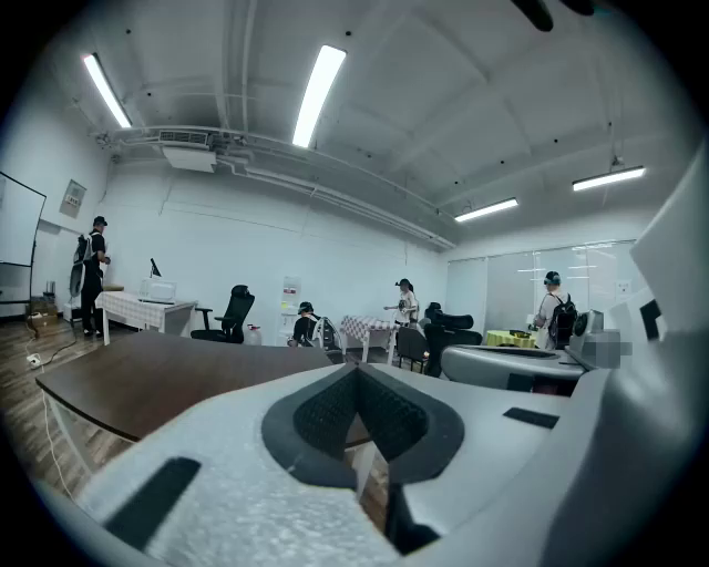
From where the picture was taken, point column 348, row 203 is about 9.1 ft away.
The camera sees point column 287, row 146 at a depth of 7.3 ft.
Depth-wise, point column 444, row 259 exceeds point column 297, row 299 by 5.8 ft.
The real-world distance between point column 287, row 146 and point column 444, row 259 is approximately 14.9 ft.
